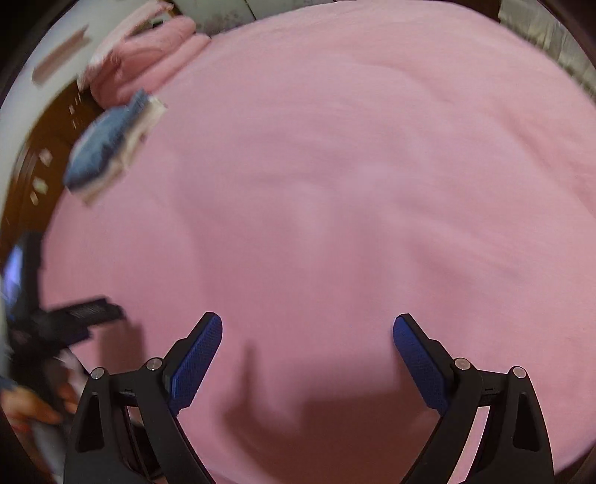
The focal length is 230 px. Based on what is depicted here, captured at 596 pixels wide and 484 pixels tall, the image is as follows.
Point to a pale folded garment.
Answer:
[143,125]

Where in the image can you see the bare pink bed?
[354, 168]

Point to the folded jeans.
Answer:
(106,143)

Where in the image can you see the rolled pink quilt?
[149, 60]

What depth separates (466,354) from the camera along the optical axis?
0.364 feet

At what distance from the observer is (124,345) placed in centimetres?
19.9

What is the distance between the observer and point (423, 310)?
130 millimetres

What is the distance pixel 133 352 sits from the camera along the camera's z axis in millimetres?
191
